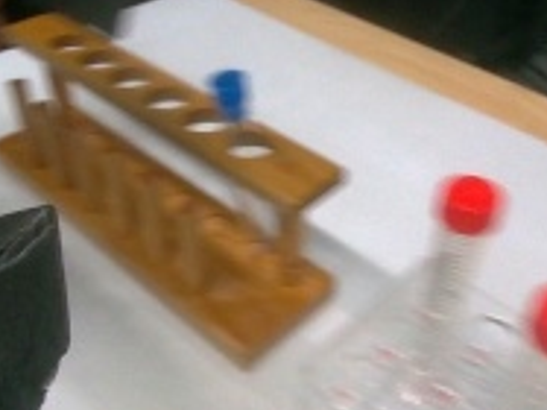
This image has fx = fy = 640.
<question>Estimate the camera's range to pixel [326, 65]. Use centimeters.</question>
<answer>About 53.5 cm</answer>
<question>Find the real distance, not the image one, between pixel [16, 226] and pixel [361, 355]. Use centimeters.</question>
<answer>About 16.7 cm</answer>
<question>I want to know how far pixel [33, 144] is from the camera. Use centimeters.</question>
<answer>About 39.3 cm</answer>
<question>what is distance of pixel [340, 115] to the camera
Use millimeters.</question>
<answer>About 478 mm</answer>
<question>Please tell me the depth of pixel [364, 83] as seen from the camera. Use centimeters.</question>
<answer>About 51.6 cm</answer>
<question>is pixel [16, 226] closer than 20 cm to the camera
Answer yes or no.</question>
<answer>Yes</answer>
